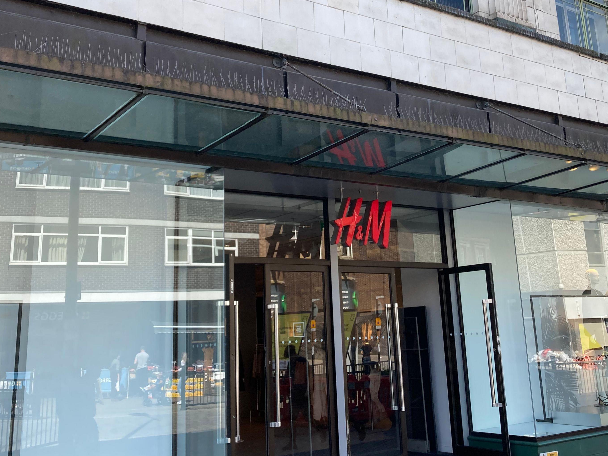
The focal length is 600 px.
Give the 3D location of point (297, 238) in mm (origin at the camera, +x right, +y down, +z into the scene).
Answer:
(-90, 137, 8086)

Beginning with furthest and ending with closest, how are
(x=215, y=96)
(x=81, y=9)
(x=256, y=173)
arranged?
(x=256, y=173) > (x=81, y=9) > (x=215, y=96)

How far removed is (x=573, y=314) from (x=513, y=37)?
4.37 meters

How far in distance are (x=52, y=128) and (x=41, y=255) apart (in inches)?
44.1

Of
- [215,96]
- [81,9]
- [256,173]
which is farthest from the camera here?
[256,173]

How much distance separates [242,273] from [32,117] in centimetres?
630

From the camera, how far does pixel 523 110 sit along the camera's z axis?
8.98 meters

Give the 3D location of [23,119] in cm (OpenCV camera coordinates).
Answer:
(-234, -90, 502)

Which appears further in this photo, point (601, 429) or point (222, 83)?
point (601, 429)

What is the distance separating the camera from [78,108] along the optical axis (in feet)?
15.8

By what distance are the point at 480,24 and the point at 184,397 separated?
6665 millimetres

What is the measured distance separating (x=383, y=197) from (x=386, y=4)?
2.58 meters

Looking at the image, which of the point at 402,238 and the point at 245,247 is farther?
the point at 402,238

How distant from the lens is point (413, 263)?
9171 millimetres

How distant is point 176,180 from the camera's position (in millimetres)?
6058

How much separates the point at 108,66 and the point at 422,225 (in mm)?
5907

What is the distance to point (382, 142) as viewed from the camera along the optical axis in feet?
20.0

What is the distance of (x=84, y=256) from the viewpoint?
216 inches

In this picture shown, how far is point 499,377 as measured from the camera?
8375 millimetres

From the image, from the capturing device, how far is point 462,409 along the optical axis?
9080 millimetres

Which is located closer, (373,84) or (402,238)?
(373,84)

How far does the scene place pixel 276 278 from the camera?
7.91 m

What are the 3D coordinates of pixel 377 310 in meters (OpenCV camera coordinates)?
(1.07, 1.21, 8.75)
